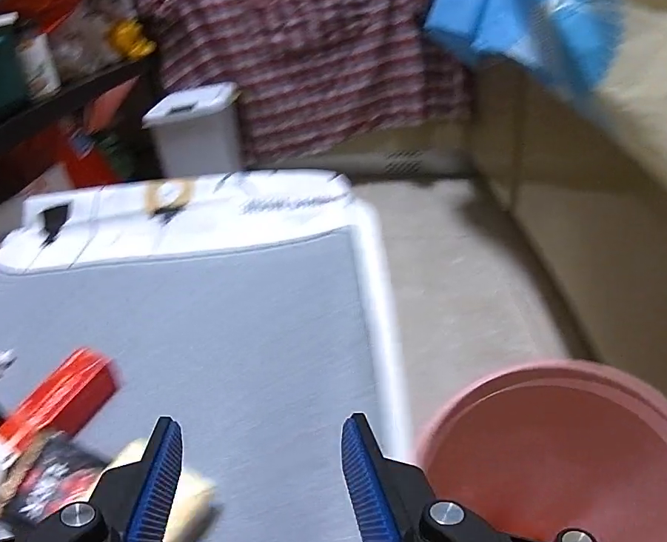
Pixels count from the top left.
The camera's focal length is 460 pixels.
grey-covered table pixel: [261, 323]
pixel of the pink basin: [576, 500]
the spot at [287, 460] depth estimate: 230 mm
